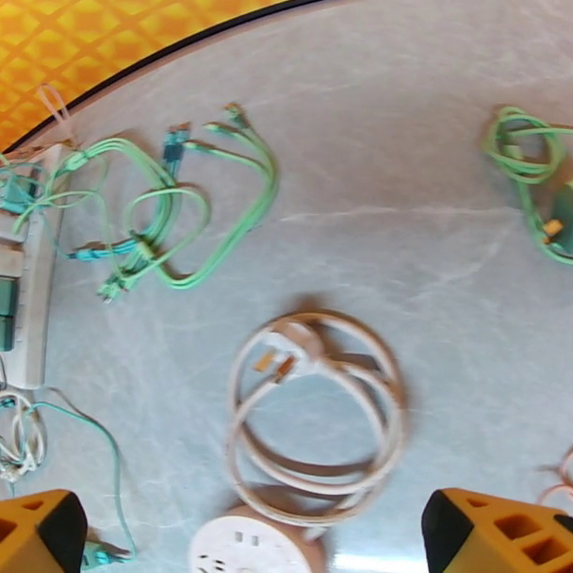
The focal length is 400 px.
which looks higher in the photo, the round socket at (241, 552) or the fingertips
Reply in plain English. In the photo, the fingertips appear higher than the round socket at (241, 552).
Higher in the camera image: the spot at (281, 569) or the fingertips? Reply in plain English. In the camera image, the fingertips appear higher than the spot at (281, 569).
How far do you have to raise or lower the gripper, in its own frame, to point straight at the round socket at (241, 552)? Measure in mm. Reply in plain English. Shift 178 mm down.
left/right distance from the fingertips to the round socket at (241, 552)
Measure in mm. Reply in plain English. About 10 mm left, I think.
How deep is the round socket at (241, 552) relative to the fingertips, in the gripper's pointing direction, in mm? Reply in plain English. That'd be 77 mm.
